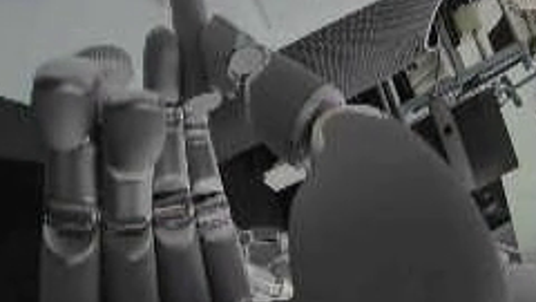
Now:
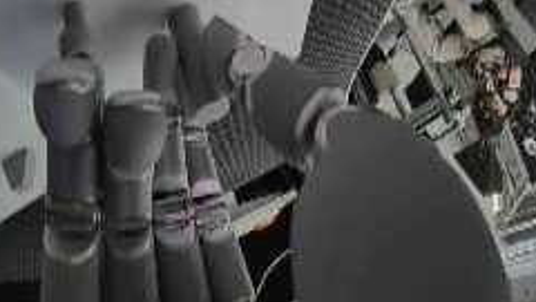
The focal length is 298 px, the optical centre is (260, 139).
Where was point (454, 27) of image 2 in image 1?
out of view
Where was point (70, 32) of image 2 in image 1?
out of view
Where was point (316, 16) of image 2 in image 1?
out of view
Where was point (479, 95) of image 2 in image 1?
out of view
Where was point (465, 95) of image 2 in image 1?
out of view
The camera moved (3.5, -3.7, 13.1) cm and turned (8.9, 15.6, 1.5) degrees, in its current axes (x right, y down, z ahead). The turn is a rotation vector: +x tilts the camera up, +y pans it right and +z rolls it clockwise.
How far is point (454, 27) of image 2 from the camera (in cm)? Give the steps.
Same point in image 1: out of view, so can't triangulate
Depth ≈ 201.0 cm
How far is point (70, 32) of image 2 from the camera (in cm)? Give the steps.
Same point in image 1: out of view, so can't triangulate
Depth ≈ 8.9 cm
